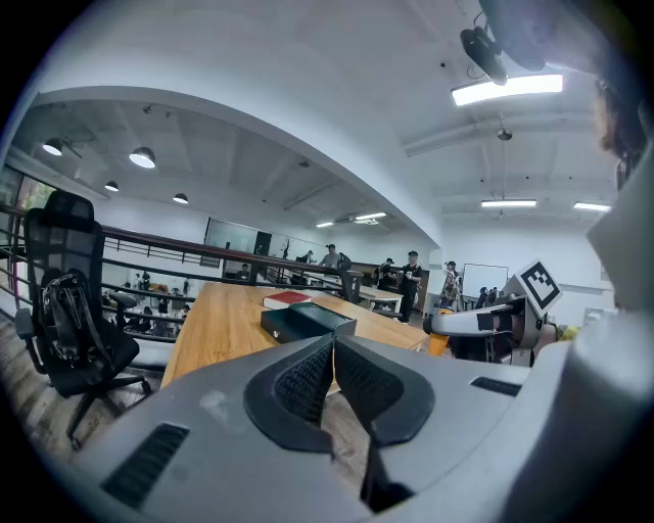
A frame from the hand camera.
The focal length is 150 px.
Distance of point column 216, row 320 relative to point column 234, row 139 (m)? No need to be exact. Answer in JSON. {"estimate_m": 4.1}
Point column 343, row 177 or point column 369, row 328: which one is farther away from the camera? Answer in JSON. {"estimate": "point column 343, row 177"}
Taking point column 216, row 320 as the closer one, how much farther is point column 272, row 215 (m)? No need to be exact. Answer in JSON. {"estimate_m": 5.2}
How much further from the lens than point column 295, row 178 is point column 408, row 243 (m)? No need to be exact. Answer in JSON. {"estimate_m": 0.8}
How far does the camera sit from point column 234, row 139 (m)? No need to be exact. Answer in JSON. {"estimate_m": 2.7}
